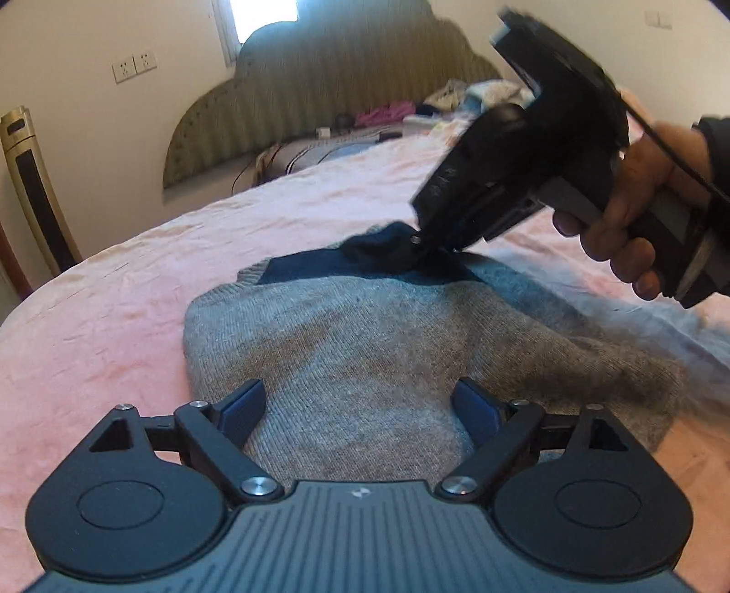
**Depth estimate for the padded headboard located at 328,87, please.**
1243 mm

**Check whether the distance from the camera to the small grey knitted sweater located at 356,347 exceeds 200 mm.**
no

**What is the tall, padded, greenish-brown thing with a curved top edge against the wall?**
A headboard

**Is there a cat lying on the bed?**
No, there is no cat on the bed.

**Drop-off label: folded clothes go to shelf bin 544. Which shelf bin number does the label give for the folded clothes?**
The folded clothes go to shelf bin 544.

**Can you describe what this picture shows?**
A hand holding a black gripper device reaches over a folded grey garment on a bed, with another gripper's jaws in the foreground.

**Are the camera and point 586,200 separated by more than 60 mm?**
yes

